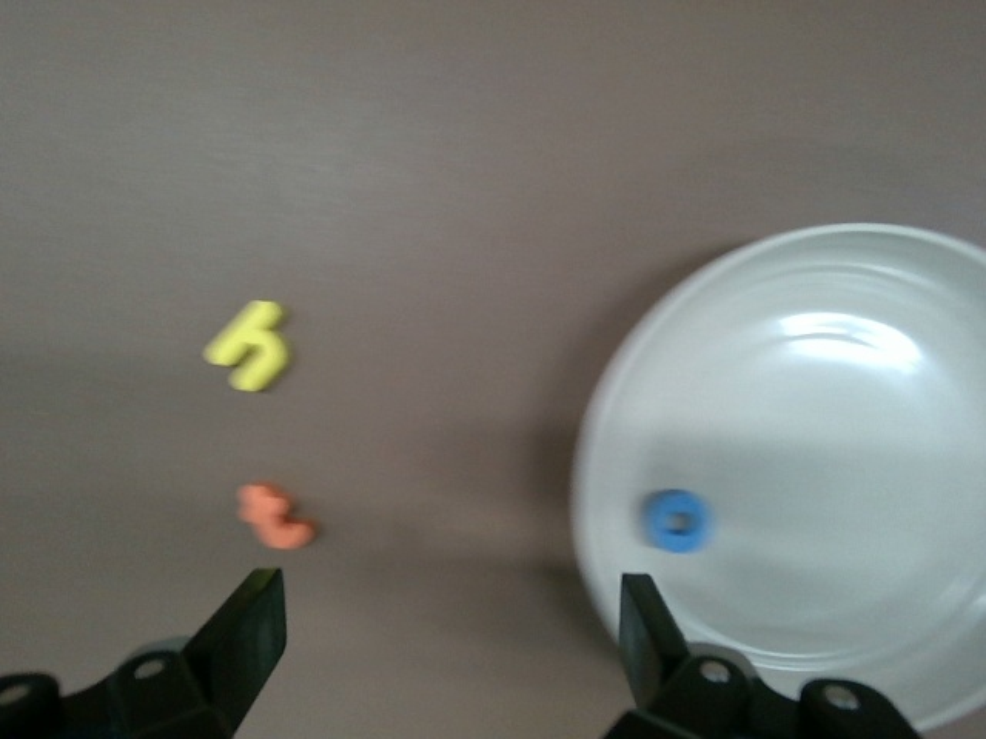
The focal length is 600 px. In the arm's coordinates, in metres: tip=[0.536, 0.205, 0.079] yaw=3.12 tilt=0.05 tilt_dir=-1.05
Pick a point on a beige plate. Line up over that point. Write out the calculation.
Beige plate: pixel (861, 308)
Going straight down, the gripper lands at: (474, 500)
Offset right in the image ~ 0.152 m
Offset up in the image ~ 0.078 m
Image right, in the arm's axes = (cos(yaw), sin(yaw)) = (cos(3.12), sin(3.12)) = (-1.000, 0.022)
Image up, in the arm's axes = (-sin(yaw), cos(yaw)) = (-0.022, -1.000)
Move = offset right * image right + offset up * image up = 0.152 * (-1.000, 0.022) + 0.078 * (-0.022, -1.000) = (-0.154, -0.075) m
Target = tip + move = (0.536, 0.205) + (-0.154, -0.075) = (0.382, 0.130) m
Length of the move = sqrt((-0.154)**2 + (-0.075)**2) = 0.171 m
Lined up before moving (within 0.02 m)? 0.171 >= 0.02, so no
